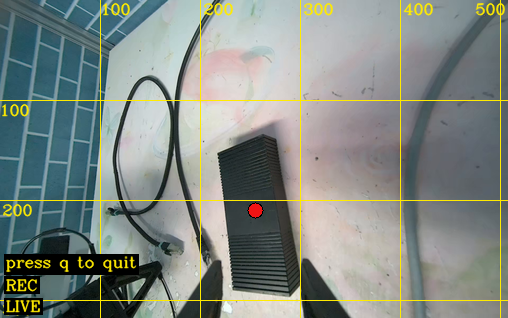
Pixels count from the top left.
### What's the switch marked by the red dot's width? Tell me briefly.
Roughly 69 mm.

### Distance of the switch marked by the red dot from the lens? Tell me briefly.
177 mm.

